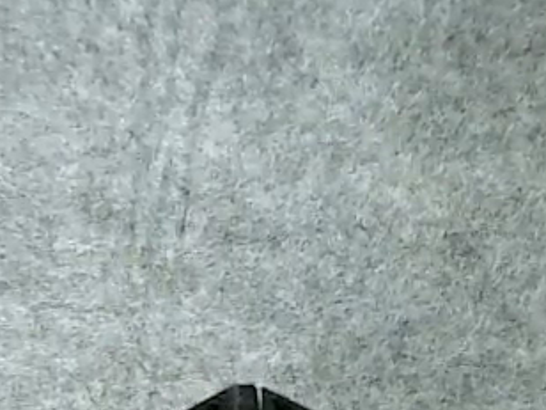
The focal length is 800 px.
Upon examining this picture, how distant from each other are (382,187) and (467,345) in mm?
55

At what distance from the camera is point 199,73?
0.184 m

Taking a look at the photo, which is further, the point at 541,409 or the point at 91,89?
the point at 541,409

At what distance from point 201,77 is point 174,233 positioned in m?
0.041

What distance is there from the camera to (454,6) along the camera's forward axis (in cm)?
17.8

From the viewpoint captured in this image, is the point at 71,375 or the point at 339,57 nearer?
the point at 339,57

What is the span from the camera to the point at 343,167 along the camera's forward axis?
19.4cm

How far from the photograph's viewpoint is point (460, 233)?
7.96 inches

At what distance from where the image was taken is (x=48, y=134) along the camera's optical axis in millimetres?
190

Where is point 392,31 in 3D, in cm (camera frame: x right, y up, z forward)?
(2.6, 3.8, 18.0)

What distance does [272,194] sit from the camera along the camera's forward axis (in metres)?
0.197

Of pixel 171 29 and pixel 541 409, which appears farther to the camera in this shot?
pixel 541 409

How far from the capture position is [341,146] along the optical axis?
7.55 inches

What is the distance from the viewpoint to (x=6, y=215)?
200 mm

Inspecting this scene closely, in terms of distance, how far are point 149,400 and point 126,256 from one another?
47 millimetres

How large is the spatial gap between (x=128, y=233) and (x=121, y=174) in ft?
0.052

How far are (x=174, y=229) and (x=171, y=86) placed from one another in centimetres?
3.7

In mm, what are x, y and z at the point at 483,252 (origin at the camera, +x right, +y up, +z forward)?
(54, -12, 205)

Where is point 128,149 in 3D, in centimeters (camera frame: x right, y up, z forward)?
(-3.4, 1.3, 19.2)

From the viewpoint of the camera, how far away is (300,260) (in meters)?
0.205
